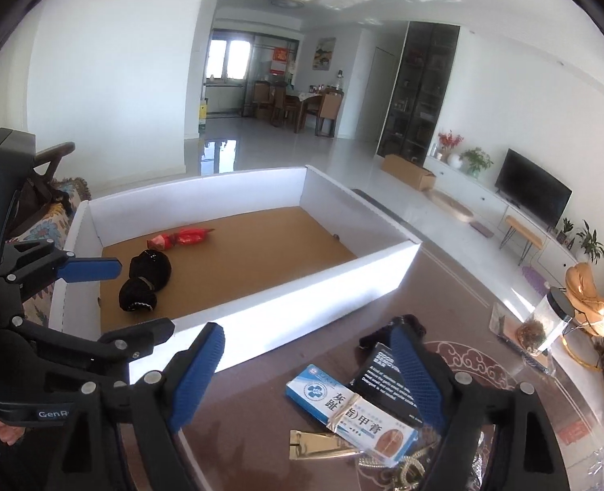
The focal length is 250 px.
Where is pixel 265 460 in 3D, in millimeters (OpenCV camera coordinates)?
(-36, 207, 171)

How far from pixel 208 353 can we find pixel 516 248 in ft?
9.516

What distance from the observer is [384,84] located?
387.2cm

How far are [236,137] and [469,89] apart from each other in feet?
10.711

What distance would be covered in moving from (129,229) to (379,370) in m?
0.458

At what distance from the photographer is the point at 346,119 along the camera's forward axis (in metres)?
4.135

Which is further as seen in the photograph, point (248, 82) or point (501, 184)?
point (248, 82)

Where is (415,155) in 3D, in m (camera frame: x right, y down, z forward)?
(1.499, -1.218, 2.926)

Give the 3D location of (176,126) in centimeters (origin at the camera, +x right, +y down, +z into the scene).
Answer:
(-101.7, -97.7, 167.5)

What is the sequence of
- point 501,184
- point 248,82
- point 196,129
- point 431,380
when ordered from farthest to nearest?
1. point 248,82
2. point 196,129
3. point 501,184
4. point 431,380

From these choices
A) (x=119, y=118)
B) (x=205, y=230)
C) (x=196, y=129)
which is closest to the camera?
(x=205, y=230)

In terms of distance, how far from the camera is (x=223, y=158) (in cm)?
252.9

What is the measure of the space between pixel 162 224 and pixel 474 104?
3295 millimetres

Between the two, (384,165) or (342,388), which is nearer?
(342,388)

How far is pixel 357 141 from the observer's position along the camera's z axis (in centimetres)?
436.3

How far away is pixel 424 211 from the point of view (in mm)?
2207

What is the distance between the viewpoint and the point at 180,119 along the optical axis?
1.654 m

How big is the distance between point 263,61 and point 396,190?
433.7 centimetres

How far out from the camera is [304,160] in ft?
9.261

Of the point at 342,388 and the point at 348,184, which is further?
the point at 348,184

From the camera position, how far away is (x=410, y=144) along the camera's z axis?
2.950 metres

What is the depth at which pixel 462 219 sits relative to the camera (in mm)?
2197

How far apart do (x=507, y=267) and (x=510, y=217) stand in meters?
0.584
